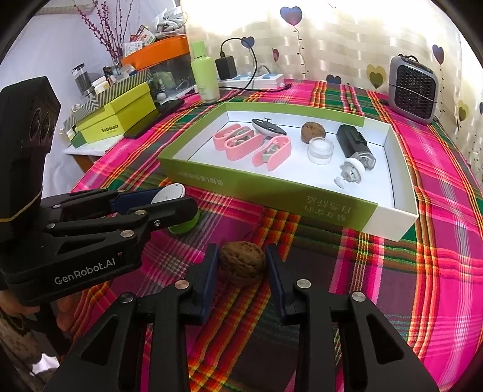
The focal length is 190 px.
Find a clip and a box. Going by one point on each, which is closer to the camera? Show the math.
Clip: at (272, 154), depth ≈ 17.7 cm
Box: at (379, 206), depth ≈ 9.5 cm
Depths: 9.5 < 17.7
Closer to the camera: box
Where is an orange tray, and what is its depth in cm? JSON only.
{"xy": [141, 60], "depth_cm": 41.7}
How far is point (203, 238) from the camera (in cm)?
14.9
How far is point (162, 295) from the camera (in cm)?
6.9
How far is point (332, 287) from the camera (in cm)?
10.4
